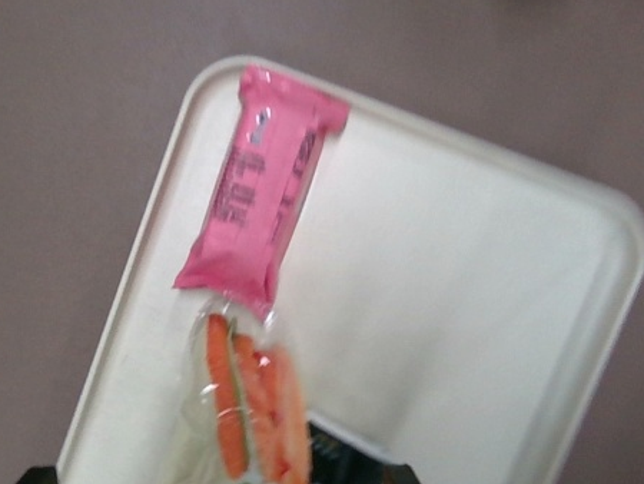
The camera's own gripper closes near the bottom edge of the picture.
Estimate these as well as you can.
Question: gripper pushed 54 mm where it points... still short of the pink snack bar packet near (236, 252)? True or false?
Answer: true

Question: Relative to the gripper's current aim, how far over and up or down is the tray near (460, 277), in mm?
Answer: Shift 120 mm to the right and 36 mm up.

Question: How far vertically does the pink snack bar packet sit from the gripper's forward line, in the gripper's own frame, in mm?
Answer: A correction of 52 mm up.

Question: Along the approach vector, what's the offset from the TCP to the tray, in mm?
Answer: Looks like 160 mm.

